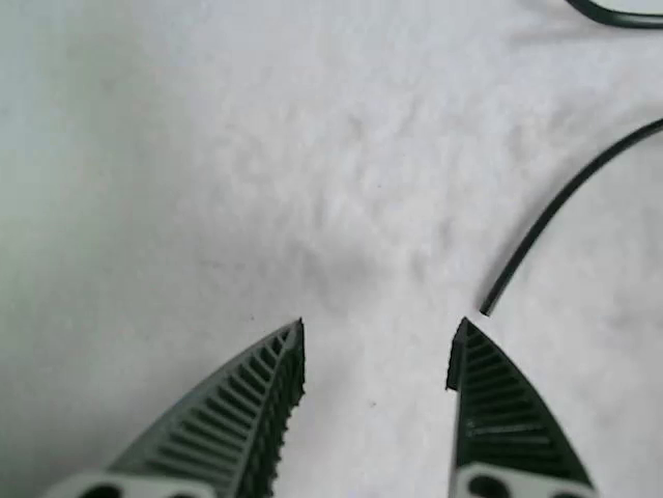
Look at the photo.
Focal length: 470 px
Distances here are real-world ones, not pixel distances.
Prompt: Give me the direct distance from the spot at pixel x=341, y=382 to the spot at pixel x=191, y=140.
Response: 9.1 cm

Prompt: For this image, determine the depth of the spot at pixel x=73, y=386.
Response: 15.4 cm

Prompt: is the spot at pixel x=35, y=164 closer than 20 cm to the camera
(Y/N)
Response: Y

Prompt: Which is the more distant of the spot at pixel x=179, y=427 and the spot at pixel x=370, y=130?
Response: the spot at pixel x=370, y=130

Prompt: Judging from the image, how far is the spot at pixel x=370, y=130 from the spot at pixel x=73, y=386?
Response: 12.7 cm

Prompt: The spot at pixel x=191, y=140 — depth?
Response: 15.5 cm

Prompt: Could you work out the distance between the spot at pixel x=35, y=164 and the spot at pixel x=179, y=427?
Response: 11.6 cm

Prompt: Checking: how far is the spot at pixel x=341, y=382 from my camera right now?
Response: 14.7 cm

